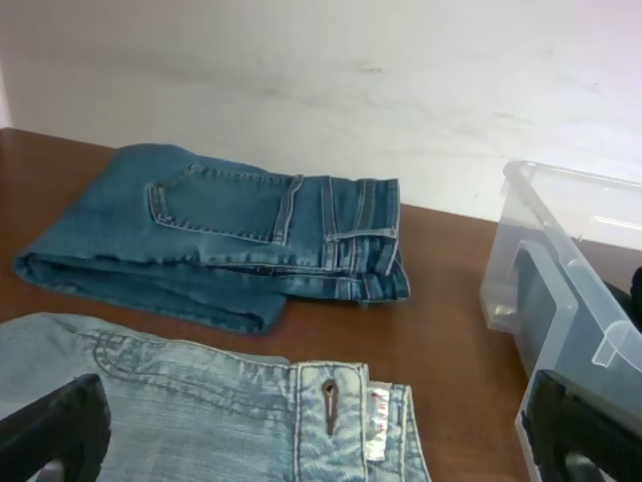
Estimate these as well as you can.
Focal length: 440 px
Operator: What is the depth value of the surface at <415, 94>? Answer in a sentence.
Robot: Looking through the camera, the surface at <415, 94> is about 21.7 in away.
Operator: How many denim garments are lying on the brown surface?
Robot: Two
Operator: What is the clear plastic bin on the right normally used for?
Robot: Storing things
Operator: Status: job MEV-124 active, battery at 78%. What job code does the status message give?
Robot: The job code is MEV-124.
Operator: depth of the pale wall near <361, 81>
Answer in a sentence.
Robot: The camera is separated from the pale wall near <361, 81> by 21.7 in.
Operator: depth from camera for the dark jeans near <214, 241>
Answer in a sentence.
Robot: The camera sees the dark jeans near <214, 241> at a depth of 15.2 in.
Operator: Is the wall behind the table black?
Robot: No, it is pale.
